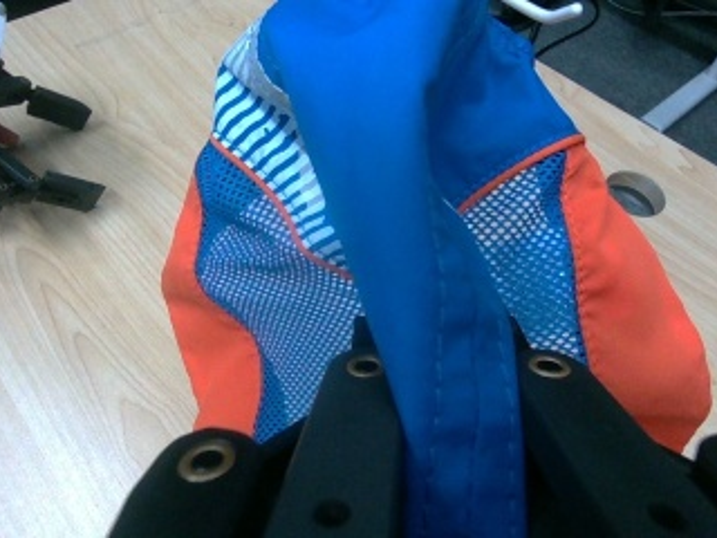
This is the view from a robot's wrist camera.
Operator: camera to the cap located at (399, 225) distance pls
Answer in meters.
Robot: ~0.080 meters
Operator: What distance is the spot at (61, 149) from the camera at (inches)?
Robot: ~16.1 inches
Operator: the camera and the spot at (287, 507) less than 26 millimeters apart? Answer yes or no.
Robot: no
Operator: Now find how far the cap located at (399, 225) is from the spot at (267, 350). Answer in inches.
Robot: ~2.4 inches
